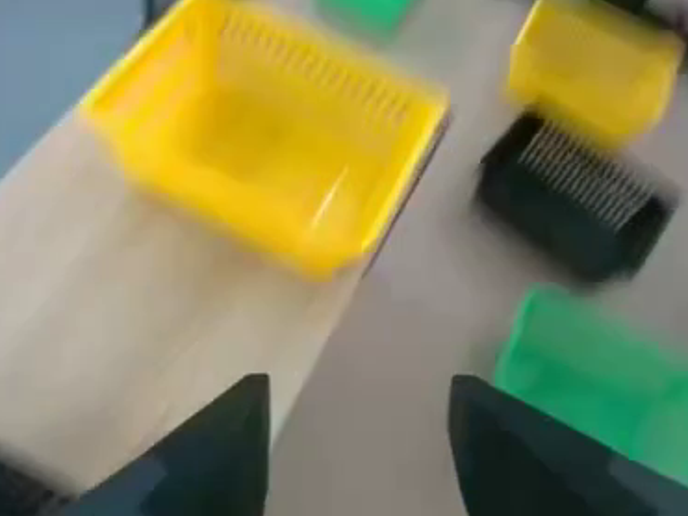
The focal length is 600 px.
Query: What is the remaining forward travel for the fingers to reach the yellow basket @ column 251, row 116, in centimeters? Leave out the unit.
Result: 29.1
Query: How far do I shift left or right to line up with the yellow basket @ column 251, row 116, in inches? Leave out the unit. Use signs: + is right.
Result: -1.8
